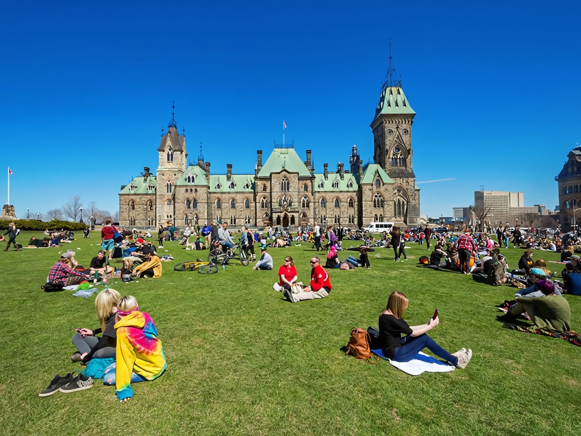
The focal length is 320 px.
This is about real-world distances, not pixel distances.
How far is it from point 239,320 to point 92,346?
10.5 ft

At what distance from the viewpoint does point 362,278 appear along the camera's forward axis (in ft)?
42.1

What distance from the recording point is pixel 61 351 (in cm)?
595

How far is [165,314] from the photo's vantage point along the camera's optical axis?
8.23 meters

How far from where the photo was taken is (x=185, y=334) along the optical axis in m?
6.98

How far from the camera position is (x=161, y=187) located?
65.7 meters

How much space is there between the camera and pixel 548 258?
869 inches

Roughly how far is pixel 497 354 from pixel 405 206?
61979 millimetres

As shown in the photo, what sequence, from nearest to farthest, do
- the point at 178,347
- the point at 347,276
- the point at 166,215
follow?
the point at 178,347, the point at 347,276, the point at 166,215

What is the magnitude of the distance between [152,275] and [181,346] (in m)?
7.17

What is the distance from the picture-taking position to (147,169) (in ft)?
232

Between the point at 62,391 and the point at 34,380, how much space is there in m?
0.80

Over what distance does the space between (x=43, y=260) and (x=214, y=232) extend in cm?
929

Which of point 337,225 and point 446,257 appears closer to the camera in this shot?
point 446,257

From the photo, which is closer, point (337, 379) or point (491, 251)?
point (337, 379)

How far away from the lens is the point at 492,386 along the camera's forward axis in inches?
201

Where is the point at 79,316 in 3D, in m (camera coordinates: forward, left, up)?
(7.85, 5.32, -2.49)

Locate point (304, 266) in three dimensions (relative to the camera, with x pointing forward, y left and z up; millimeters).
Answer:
(16405, -734, -2476)

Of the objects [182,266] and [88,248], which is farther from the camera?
[88,248]

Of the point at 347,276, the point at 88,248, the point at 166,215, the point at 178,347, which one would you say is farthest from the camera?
the point at 166,215

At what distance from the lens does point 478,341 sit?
684 cm

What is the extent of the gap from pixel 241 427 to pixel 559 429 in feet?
13.2

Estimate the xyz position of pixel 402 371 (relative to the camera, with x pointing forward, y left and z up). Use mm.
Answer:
(5466, -1902, -2601)
